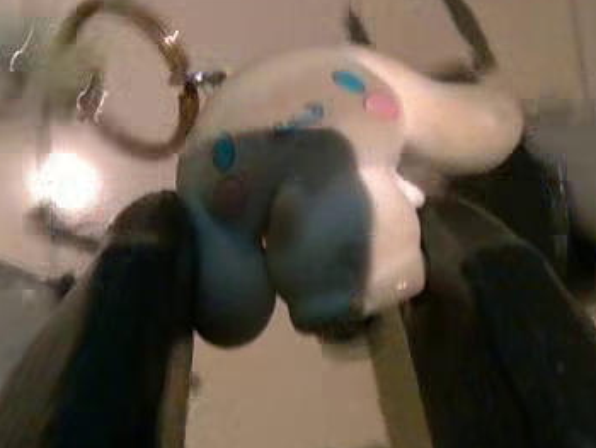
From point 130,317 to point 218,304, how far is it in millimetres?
21

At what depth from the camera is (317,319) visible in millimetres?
86

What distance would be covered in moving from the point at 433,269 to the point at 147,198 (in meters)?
0.038

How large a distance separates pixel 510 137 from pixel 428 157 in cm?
2.2

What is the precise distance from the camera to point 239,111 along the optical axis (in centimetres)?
9.1

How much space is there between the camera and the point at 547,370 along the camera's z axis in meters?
0.066

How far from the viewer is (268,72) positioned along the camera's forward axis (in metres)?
0.097

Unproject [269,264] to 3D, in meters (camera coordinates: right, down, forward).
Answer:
(-0.004, 0.005, 0.088)

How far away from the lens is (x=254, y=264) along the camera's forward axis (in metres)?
0.089

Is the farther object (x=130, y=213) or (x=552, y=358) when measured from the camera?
(x=130, y=213)

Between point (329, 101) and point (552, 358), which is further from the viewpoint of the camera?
point (329, 101)

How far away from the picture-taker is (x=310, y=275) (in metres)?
0.083

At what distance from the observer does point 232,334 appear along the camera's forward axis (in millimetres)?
92

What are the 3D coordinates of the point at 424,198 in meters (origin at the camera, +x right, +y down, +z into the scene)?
(0.017, -0.003, 0.093)

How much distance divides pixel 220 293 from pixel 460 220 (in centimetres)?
3.1

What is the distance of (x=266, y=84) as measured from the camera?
9.4 cm

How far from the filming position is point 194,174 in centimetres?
9.2

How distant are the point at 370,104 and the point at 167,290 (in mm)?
36

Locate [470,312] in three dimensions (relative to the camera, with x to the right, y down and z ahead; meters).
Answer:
(0.018, 0.009, 0.075)
